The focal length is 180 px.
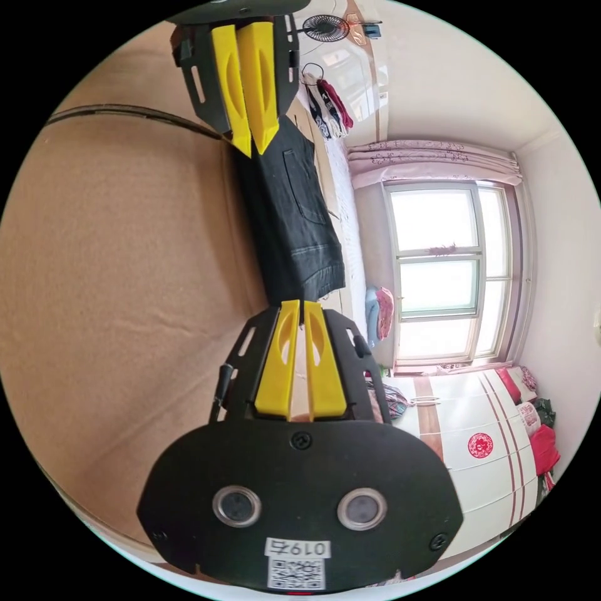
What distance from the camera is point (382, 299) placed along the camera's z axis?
5.925 ft

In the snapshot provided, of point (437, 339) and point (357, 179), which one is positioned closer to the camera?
point (357, 179)

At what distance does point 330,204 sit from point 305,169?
366 mm

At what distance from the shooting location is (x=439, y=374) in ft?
6.62

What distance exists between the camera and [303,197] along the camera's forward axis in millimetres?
260

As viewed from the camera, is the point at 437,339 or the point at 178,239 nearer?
the point at 178,239

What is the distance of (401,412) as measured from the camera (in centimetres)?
152.1

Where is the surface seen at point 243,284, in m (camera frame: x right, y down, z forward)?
(-0.065, -0.021, 0.189)

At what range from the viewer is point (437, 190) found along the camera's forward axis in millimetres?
1665

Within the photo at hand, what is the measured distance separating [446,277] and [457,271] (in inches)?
7.76

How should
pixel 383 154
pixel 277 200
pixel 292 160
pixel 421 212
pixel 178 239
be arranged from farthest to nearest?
1. pixel 421 212
2. pixel 383 154
3. pixel 292 160
4. pixel 277 200
5. pixel 178 239

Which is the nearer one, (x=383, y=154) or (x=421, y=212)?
(x=383, y=154)

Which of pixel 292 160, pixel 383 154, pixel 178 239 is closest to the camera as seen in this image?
pixel 178 239

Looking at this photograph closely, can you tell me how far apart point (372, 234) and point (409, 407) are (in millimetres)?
2125

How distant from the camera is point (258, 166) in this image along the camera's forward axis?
158 mm

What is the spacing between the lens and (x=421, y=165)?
138.7 cm

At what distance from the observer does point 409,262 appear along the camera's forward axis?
6.965 feet

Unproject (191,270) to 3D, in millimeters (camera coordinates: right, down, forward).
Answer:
(-94, -28, 130)

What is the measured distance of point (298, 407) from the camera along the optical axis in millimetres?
273

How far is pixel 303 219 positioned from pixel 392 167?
219.0 centimetres

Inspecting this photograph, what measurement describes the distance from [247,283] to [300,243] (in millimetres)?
85

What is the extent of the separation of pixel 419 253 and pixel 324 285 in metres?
2.41

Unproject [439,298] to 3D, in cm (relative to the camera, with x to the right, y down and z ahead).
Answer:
(196.7, -7.1, 208.7)
